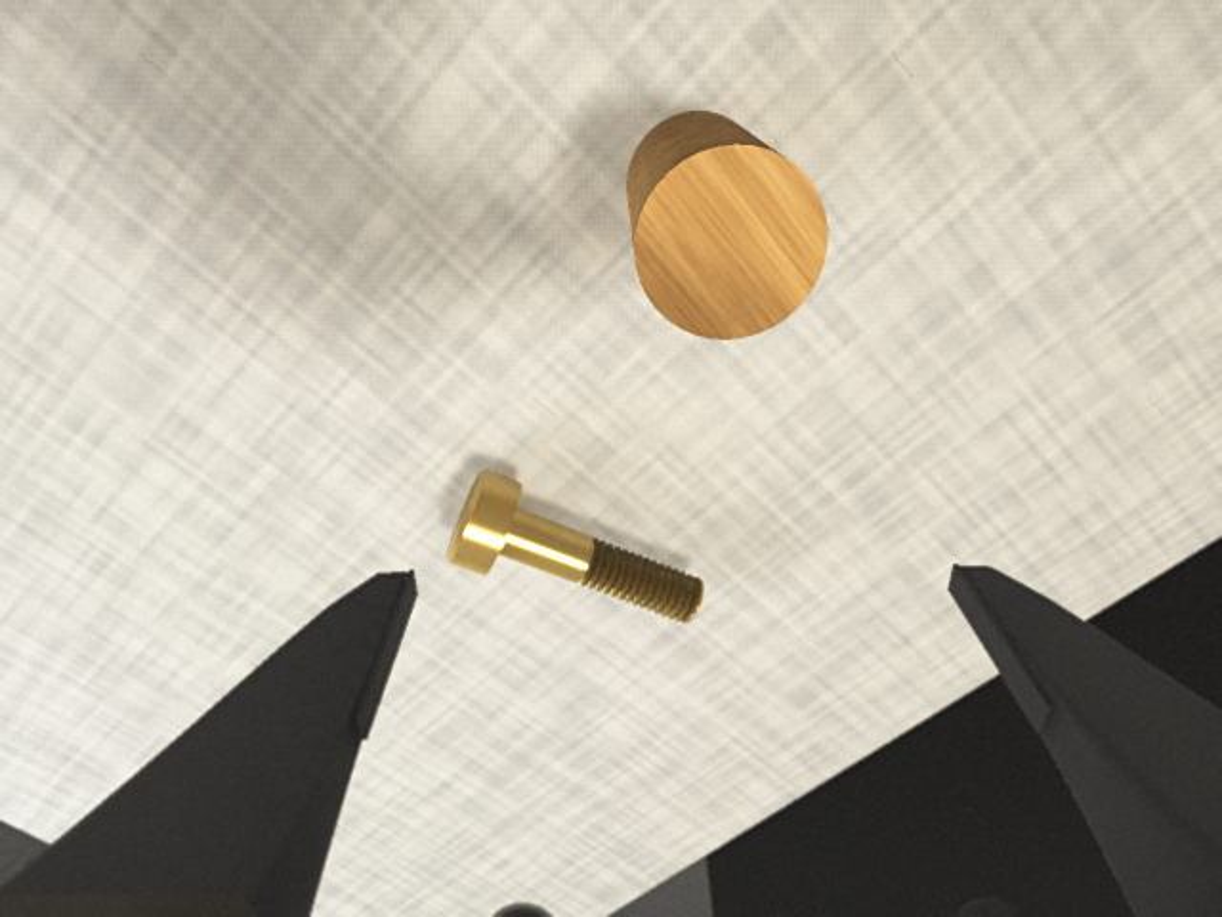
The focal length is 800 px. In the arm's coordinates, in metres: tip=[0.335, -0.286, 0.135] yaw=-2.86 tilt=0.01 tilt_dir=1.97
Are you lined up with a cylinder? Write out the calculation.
Cylinder: pixel (722, 226)
Spot straight below the gripper: (639, 264)
Gap right in the picture ≈ 0.016 m
Gap up in the picture ≈ 0.031 m
Picture right, in the arm's axes = (cos(yaw), sin(yaw)) = (cos(-2.86), sin(-2.86)) = (-0.961, -0.278)
Picture up, in the arm's axes = (-sin(yaw), cos(yaw)) = (0.278, -0.961)
Move = gap right × picture right + gap up × picture up = 0.016 × (-0.961, -0.278) + 0.031 × (0.278, -0.961) = (-0.007, -0.034) m
Target = tip + move = (0.335, -0.286) + (-0.007, -0.034) = (0.328, -0.320) m
Distance to move = √((-0.007)² + (-0.034)²) = 0.035 m
Lined up (within 0.02 m)? 0.035 ≥ 0.02, so no
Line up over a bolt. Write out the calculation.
Bolt: pixel (562, 553)
Spot straight below the gripper: (639, 264)
Gap right in the picture ≈ -0.030 m
Gap up in the picture ≈ -0.101 m
Picture right, in the arm's axes = (cos(yaw), sin(yaw)) = (cos(-2.86), sin(-2.86)) = (-0.961, -0.278)
Picture up, in the arm's axes = (-sin(yaw), cos(yaw)) = (0.278, -0.961)
Move = gap right × picture right + gap up × picture up = -0.030 × (-0.961, -0.278) + (-0.101) × (0.278, -0.961) = (0.001, 0.105) m
Target = tip + move = (0.335, -0.286) + (0.001, 0.105) = (0.336, -0.181) m
Distance to move = √(0.001² + 0.105²) = 0.105 m
Lined up before the move (within 0.02 m)? 0.105 ≥ 0.02, so no
